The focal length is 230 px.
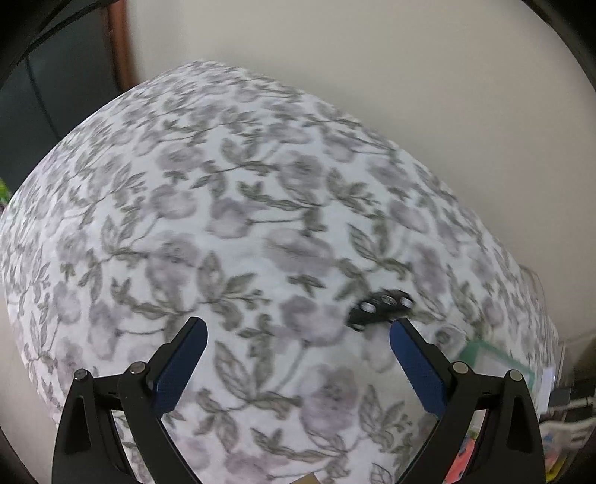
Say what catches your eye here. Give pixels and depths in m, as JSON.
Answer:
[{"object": "black toy car", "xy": [380, 309], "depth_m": 0.196}]

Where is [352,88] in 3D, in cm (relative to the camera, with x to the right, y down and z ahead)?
(10.5, -31.4, 33.7)

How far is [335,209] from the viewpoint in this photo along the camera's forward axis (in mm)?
268

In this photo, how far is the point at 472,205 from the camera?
1.110ft

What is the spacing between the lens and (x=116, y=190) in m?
0.230

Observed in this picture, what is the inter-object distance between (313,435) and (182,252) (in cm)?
22.6

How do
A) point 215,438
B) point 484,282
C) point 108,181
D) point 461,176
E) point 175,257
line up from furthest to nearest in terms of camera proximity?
point 461,176 > point 484,282 > point 108,181 > point 175,257 > point 215,438

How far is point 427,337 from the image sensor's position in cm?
22.3

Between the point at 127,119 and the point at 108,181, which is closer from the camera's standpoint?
the point at 108,181

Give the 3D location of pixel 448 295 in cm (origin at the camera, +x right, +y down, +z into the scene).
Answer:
(19.7, 5.1, 24.8)

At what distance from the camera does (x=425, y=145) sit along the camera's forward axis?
1.087 ft

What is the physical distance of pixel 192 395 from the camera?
166 millimetres

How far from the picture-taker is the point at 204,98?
33.0 cm

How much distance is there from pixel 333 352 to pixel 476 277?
255mm

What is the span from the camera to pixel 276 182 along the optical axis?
0.271m

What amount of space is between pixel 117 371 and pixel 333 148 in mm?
396

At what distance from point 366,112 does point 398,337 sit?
0.415 m

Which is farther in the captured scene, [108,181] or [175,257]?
[108,181]
